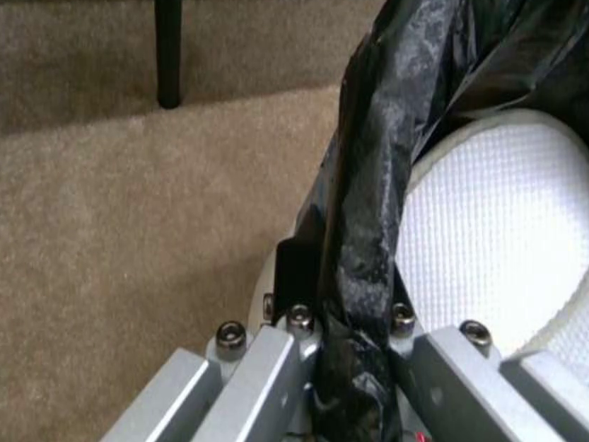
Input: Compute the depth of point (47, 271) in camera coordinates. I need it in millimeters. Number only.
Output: 335
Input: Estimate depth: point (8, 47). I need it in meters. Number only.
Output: 0.38
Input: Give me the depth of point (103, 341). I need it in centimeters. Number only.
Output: 33
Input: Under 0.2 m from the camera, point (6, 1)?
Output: no
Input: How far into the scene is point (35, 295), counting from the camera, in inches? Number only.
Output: 13
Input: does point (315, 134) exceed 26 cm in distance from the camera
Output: yes
